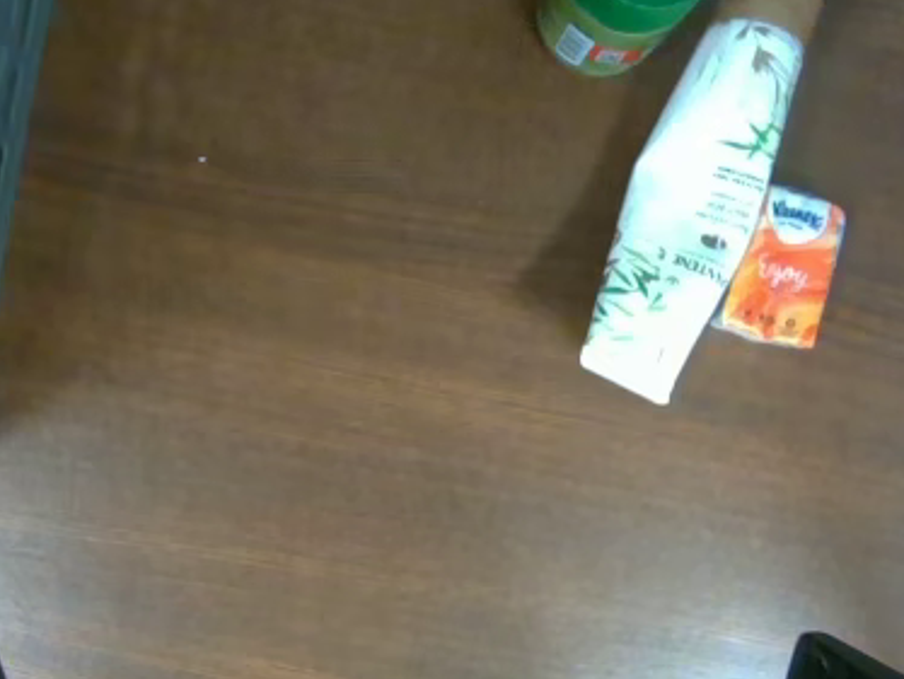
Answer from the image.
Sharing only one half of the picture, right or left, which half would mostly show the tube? right
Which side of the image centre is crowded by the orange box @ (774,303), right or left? right
